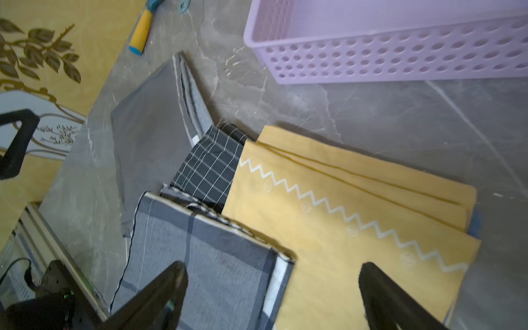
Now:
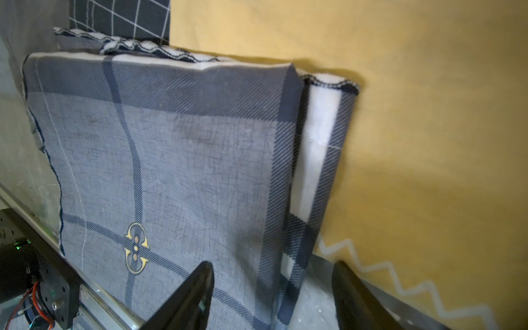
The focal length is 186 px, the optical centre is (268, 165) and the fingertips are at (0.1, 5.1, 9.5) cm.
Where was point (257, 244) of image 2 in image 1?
[245, 325]
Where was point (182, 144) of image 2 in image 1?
[219, 266]
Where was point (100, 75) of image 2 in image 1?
[185, 220]
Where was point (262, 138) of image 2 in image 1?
[255, 276]
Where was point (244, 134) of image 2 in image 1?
[248, 272]
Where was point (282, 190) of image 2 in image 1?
[260, 300]
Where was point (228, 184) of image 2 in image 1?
[237, 291]
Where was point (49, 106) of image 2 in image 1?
[149, 222]
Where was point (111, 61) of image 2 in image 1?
[194, 217]
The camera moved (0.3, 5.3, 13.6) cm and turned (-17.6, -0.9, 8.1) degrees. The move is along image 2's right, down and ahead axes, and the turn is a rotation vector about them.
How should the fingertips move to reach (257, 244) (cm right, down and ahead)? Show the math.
Match in image 1: (245, 325)
Lens distortion: small, but non-square pixels can throw off triangulation
Depth by eye: about 9.4 cm
Right of the camera: about -0.6 cm
Down from the camera: about 3.7 cm
From the fingertips = (right, down, depth) - fingertips = (-0.6, 3.7, 9.4) - (0.1, 5.1, 9.5) = (-0.7, -1.4, -0.1) cm
Would closing now pinch that exact spot? maybe
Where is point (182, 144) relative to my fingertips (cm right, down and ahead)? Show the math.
Match in image 1: (219, 266)
Lens distortion: small, but non-square pixels can throw off triangulation
Depth by eye: about 9.9 cm
Right of the camera = (x - centre x) * depth / focal length = (182 - 268) * 9.9 / 186 = -4.6 cm
Down from the camera = (y - centre y) * depth / focal length = (144 - 165) * 9.9 / 186 = -1.1 cm
From the fingertips = (right, down, depth) - fingertips = (-4.6, -1.1, 9.9) - (0.1, 5.1, 9.5) = (-4.7, -6.2, 0.4) cm
Would closing now pinch that exact spot? no
